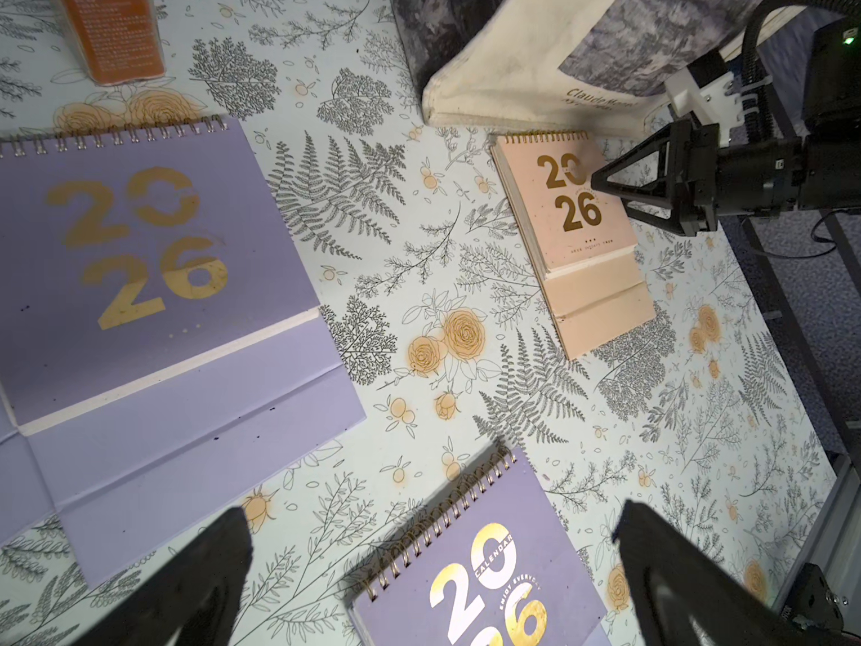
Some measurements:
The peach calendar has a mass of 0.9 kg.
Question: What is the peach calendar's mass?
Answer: The peach calendar's mass is 0.9 kg.

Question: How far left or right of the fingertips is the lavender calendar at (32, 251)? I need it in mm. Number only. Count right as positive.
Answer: -203

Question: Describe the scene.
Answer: Several spiral-bound desk calendars lie on a surface covered with a floral and fern print. Two are purple and a smaller one is peach, near a black robot gripper at the upper right. A printed fabric bag and an orange object sit along the top edge.

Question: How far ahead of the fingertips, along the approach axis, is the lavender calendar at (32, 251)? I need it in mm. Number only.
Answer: 122

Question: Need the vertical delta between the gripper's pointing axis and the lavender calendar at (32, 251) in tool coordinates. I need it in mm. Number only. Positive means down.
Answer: -24

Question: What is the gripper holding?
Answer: Nothing that can be seen.

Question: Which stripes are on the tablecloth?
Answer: No stripes; it has flowers and ferns.

